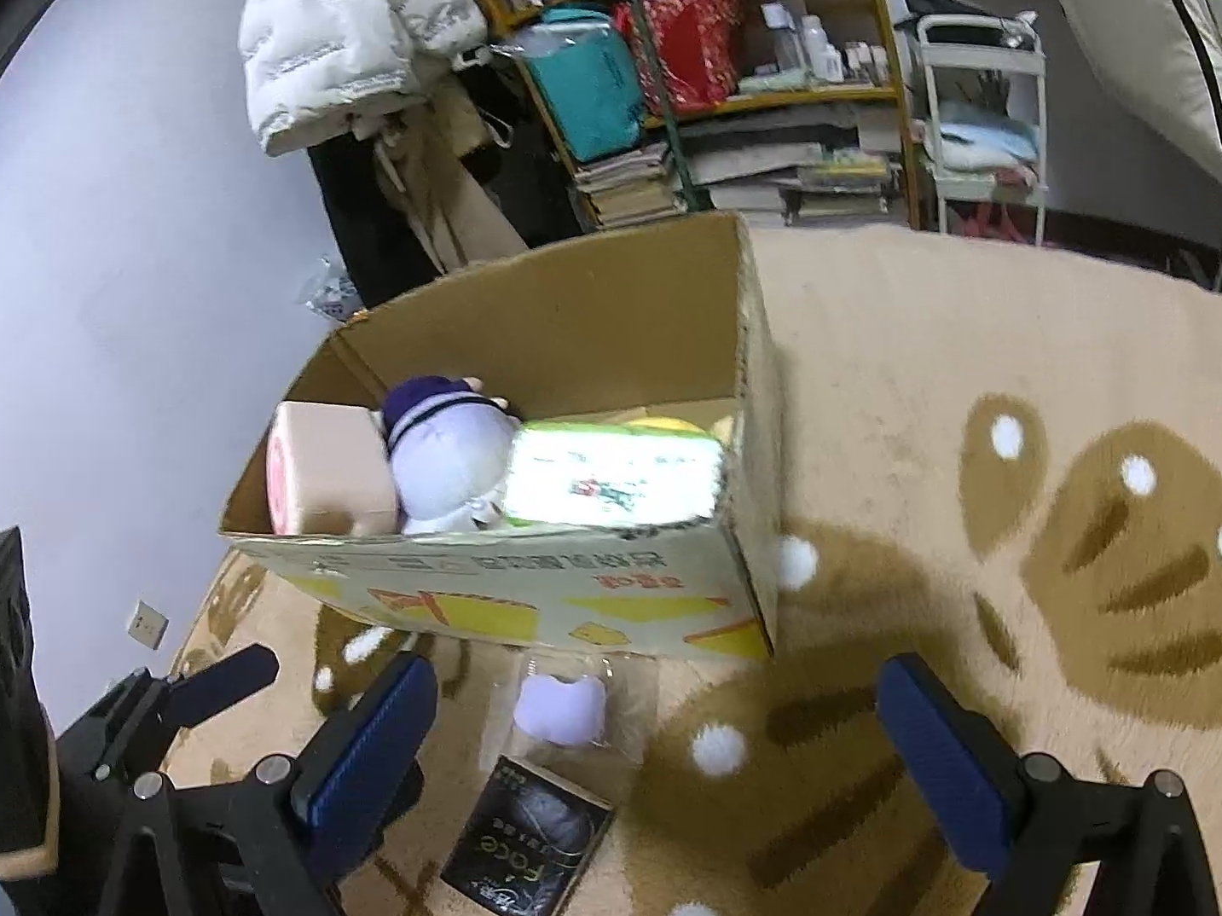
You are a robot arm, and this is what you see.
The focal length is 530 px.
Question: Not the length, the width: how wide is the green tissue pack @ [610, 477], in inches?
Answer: 1.0 inches

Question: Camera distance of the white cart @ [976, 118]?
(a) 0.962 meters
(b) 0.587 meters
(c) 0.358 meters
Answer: (b) 0.587 meters

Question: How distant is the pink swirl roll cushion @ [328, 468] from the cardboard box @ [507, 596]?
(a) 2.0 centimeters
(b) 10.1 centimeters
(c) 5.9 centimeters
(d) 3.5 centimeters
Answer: (b) 10.1 centimeters

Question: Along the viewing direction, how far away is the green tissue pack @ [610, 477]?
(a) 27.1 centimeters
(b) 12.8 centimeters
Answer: (b) 12.8 centimeters

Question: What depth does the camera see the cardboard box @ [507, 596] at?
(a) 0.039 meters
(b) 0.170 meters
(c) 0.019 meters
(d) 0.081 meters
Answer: (b) 0.170 meters

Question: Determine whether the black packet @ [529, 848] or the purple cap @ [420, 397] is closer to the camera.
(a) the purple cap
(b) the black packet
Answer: (b) the black packet

